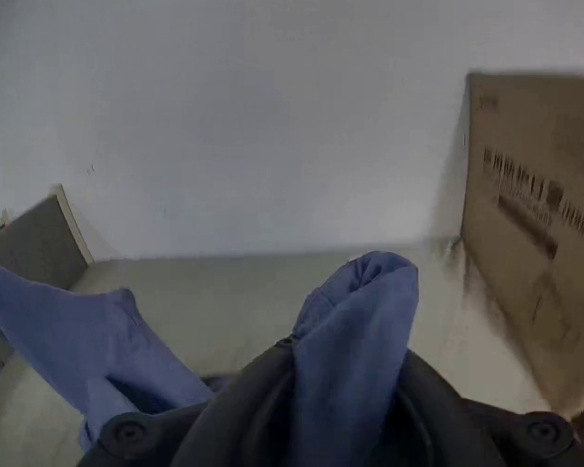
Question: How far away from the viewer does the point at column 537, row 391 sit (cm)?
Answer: 26.0

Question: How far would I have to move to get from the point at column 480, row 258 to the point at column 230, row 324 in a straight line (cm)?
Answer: 64.4

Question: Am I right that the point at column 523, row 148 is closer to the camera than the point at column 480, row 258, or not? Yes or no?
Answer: Yes.

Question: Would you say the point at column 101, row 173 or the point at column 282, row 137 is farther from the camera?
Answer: point at column 101, row 173

